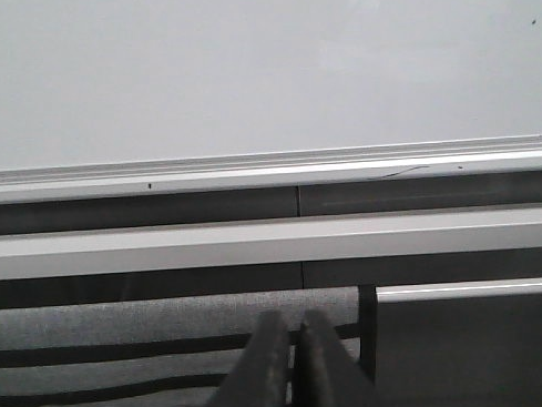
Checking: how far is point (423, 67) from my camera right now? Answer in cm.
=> approximately 25.9 cm
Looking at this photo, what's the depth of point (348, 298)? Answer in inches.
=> approximately 13.7 in
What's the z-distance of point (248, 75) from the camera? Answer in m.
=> approximately 0.262 m
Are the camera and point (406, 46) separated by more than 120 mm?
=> yep
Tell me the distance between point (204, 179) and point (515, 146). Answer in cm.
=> approximately 16.4 cm
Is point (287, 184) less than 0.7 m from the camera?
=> yep
